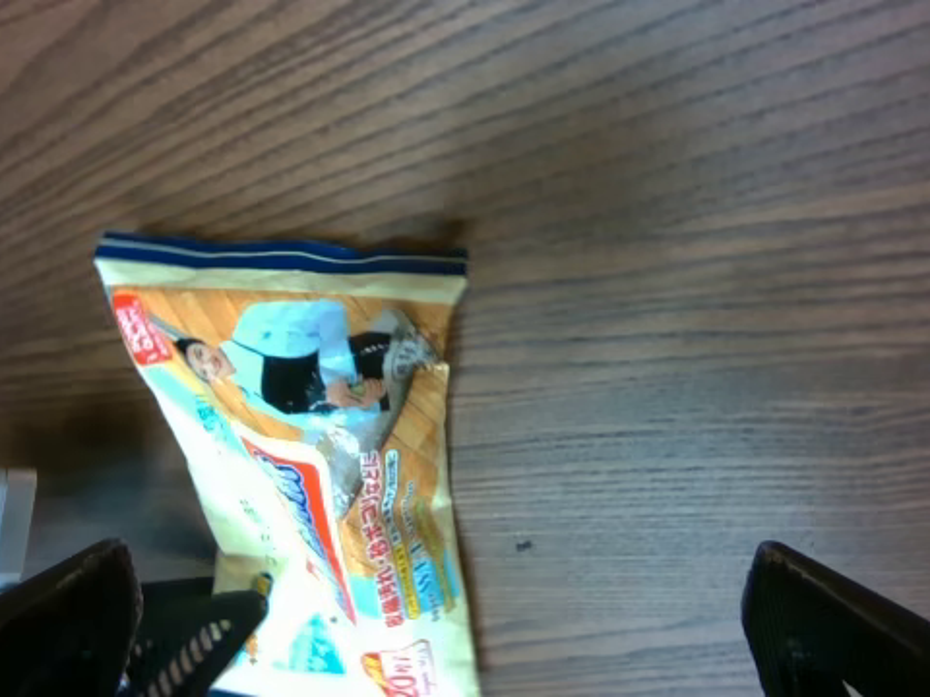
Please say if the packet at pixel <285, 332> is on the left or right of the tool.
left
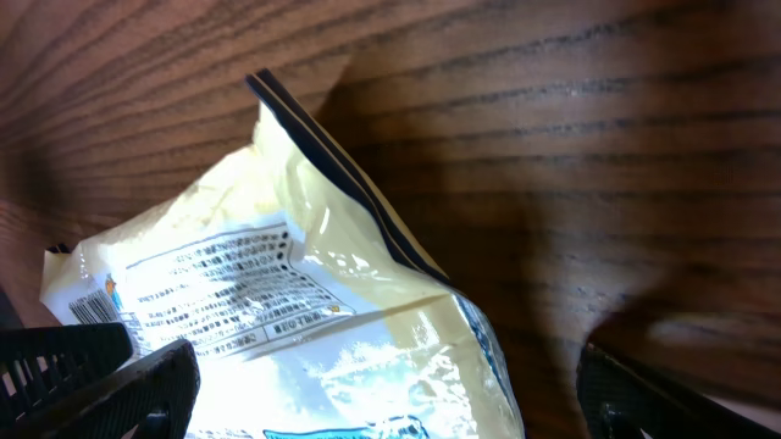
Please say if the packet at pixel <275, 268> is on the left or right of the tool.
left
